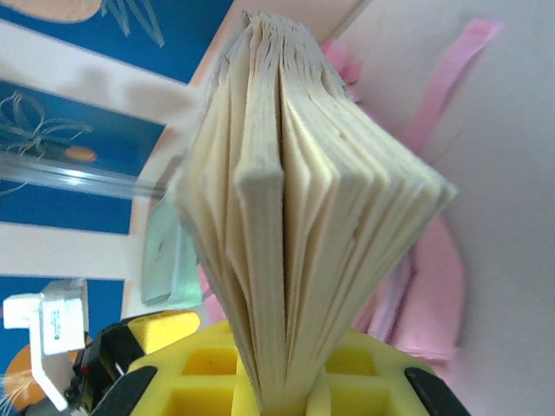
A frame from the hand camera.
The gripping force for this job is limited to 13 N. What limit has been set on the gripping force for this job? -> The gripping force is limited to 13 N.
How far back from the lens is the point at (434, 287), in centimeters? -> ~24.5 centimetres
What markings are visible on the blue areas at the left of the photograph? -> Thin, pale, curving lines
How far apart are the spot at pixel (486, 169) and the spot at pixel (475, 118) in real space, point to point, in centimeters? -> ~4.4 centimetres
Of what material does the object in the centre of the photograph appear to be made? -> Paper
How far away does the spot at pixel (348, 379) sit from the point where this was shot, in centimeters? -> ~6.0 centimetres
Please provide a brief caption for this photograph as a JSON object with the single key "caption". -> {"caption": "A thick book with fanned pages held upright by a gripper, with pink fabric items behind it"}
